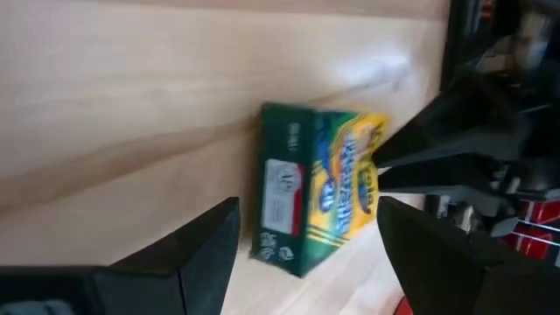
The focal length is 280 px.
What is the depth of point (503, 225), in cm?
20.9
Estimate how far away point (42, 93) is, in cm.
6.9
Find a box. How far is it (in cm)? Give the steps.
Pixel: (318, 178)
Opposite edges: (307, 271), (324, 111)
Span in the image = sqrt((324 - 307)^2 + (271 - 111)^2) = 161 px
True span: about 7.0 cm
Depth = focal length * true span / span in the image = 280 * 7.0 / 161 = 12.2 cm
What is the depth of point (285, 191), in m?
0.123
